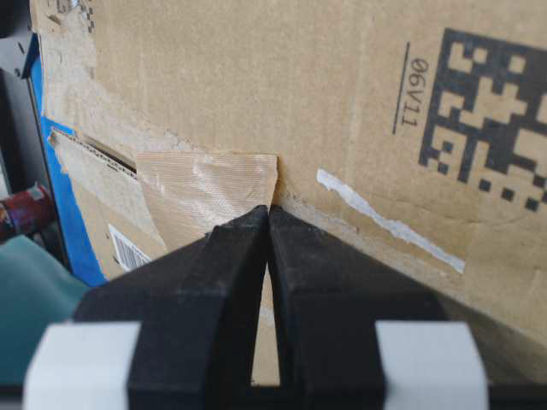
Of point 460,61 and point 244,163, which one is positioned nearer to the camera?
point 460,61

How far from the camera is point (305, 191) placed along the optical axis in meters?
0.16

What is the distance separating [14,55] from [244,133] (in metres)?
0.44

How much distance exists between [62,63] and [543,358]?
0.22 meters

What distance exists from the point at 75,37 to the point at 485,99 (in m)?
0.18

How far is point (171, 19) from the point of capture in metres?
0.18

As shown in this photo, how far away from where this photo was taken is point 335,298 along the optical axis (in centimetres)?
8.0

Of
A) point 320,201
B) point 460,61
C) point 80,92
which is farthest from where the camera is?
point 80,92

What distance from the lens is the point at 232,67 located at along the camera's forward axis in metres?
0.16

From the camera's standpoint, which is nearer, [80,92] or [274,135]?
[274,135]

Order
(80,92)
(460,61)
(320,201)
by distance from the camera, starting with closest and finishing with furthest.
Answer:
(460,61) → (320,201) → (80,92)

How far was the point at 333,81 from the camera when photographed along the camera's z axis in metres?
0.14

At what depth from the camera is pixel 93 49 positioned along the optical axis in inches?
8.83

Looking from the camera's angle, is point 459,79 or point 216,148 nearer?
point 459,79

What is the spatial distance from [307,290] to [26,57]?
497 millimetres

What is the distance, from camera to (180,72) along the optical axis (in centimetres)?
18.4

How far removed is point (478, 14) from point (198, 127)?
0.343ft

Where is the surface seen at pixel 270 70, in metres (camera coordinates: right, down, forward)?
(0.002, -0.037, 0.152)

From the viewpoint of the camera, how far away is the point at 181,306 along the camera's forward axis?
7.8 cm

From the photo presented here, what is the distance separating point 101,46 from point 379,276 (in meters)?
0.17

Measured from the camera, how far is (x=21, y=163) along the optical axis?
0.70 metres

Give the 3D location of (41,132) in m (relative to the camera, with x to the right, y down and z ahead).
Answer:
(-0.240, -0.074, 0.588)

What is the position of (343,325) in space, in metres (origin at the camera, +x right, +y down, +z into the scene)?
(0.011, 0.017, 0.072)
